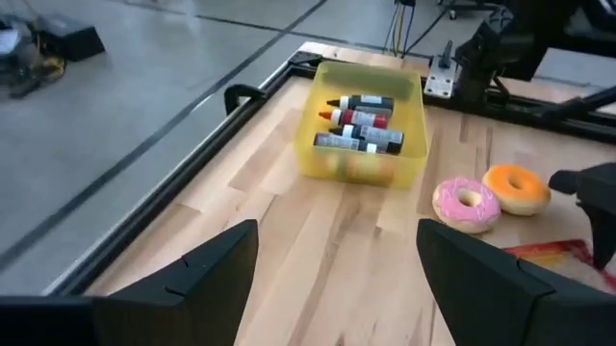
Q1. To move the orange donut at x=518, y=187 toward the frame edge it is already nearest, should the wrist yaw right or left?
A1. Left.

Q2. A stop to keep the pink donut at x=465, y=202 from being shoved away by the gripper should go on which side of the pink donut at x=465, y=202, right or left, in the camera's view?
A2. Right.

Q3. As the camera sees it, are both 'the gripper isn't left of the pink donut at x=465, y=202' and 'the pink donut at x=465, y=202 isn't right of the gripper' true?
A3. No.

